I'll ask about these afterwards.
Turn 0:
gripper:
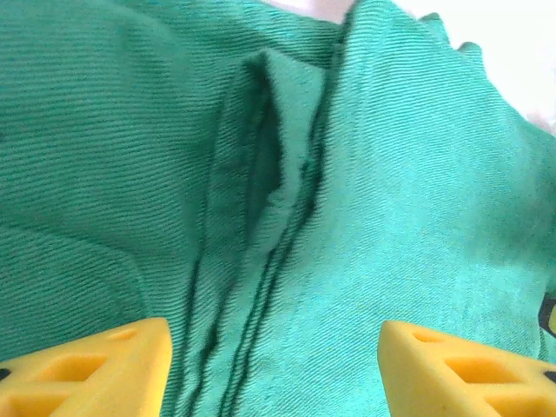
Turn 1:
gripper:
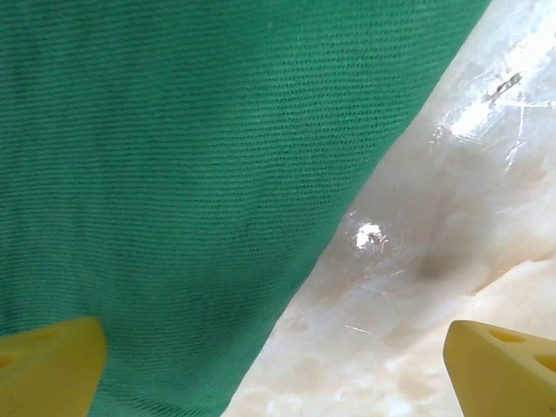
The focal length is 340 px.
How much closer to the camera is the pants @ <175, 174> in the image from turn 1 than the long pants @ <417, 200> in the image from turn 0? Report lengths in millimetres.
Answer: 70 mm
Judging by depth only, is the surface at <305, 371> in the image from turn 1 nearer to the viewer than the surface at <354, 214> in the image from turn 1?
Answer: nope
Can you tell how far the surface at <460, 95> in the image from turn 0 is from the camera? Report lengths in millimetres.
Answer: about 163 mm
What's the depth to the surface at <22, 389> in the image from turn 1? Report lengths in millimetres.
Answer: about 65 mm
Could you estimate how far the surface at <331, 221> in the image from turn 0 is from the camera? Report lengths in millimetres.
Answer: about 125 mm
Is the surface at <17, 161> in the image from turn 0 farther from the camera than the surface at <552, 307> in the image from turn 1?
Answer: nope
